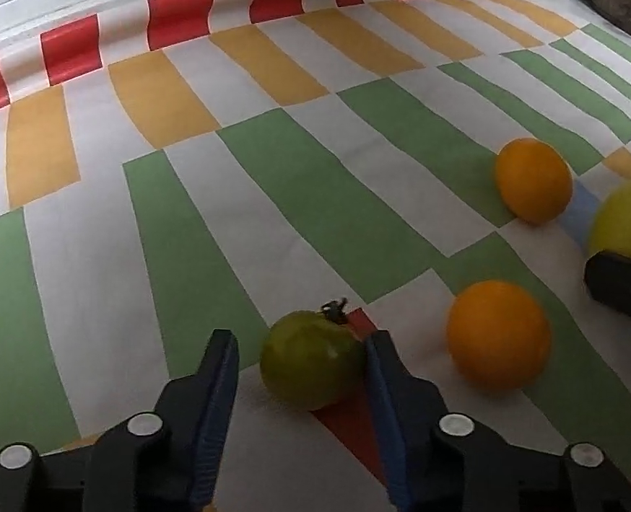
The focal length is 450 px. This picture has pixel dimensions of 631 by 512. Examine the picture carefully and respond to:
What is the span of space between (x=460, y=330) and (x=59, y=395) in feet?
0.413

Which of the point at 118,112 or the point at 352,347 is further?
the point at 118,112

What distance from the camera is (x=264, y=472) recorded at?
0.113 meters

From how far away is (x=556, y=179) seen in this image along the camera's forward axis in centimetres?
16.1

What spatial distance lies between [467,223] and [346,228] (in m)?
0.051

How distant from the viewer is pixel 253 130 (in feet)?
0.678

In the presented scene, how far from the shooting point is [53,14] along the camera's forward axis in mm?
215

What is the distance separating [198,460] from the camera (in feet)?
0.242

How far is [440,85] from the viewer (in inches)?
9.58

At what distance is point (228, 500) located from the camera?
0.108 m

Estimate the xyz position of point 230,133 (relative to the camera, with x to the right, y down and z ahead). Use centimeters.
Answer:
(-4.1, -5.8, 20.4)

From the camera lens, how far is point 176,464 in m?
0.071

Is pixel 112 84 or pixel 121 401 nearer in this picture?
pixel 121 401

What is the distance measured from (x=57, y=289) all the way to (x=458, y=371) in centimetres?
14.4

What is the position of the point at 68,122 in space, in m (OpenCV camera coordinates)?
(-0.136, -0.072, 0.209)

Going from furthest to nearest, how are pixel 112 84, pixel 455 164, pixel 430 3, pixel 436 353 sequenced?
pixel 430 3 > pixel 112 84 > pixel 455 164 > pixel 436 353

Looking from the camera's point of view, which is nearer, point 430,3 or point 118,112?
point 118,112

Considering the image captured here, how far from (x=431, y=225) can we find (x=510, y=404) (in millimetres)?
78

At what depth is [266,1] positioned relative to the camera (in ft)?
0.906

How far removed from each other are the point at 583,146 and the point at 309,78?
165mm

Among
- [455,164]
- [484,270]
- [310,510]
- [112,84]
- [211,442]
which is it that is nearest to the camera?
[211,442]

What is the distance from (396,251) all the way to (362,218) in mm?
20

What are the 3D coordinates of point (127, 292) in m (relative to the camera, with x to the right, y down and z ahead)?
(-0.066, 0.014, 0.147)
